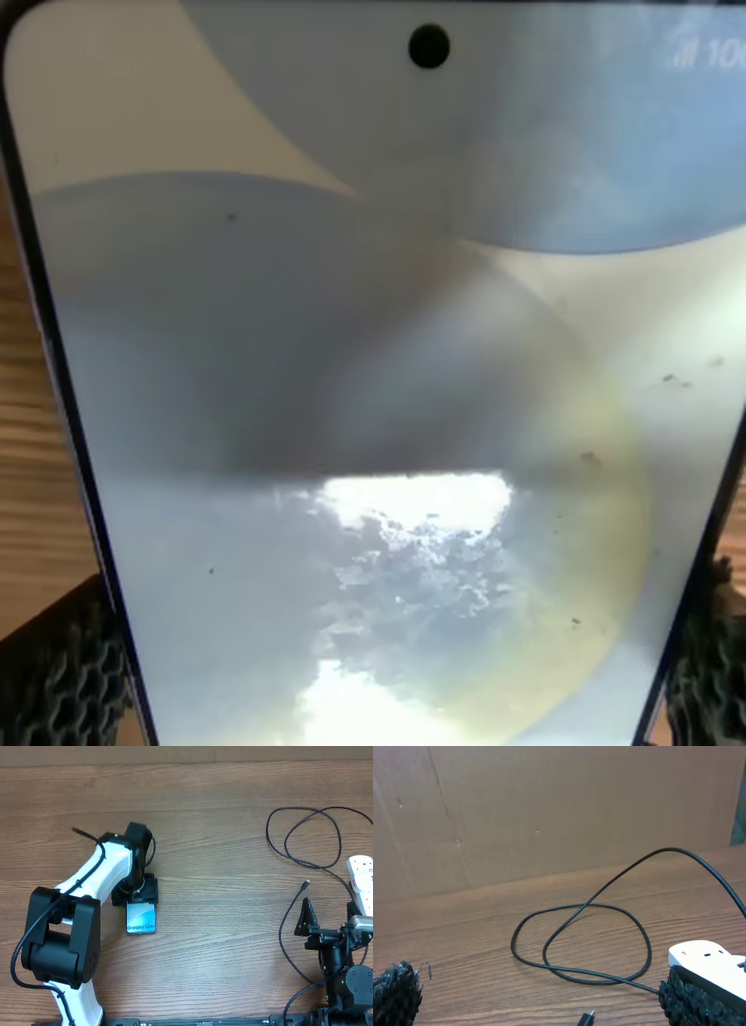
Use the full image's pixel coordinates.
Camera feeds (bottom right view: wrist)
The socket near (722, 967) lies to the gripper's right.
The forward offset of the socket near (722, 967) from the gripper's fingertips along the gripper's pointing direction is 54 mm.
